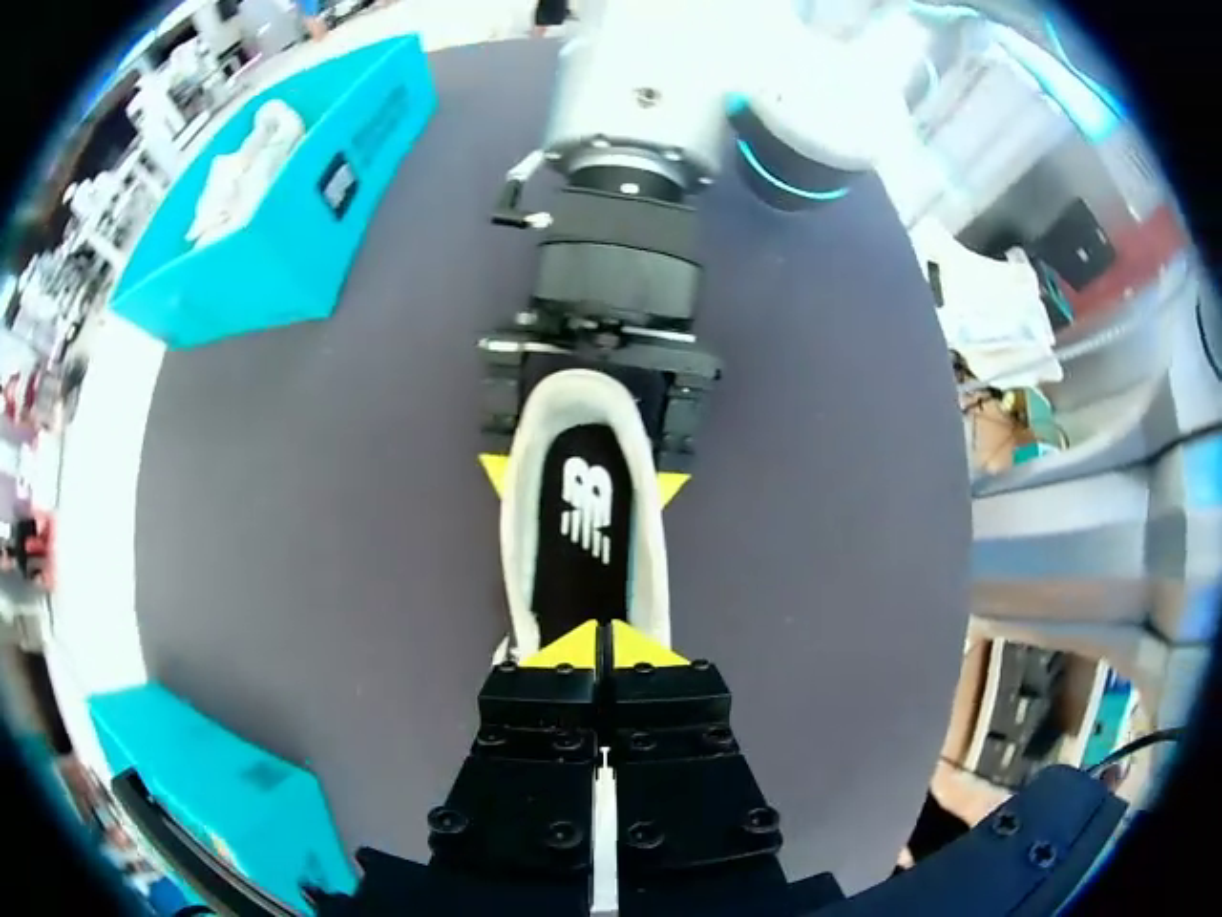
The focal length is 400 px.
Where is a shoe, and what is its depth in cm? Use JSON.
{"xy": [583, 539], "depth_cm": 23.2}
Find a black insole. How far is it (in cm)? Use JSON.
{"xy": [587, 486], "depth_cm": 23.8}
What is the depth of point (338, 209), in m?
0.244
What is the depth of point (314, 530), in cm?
25.2
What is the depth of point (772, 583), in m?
0.272
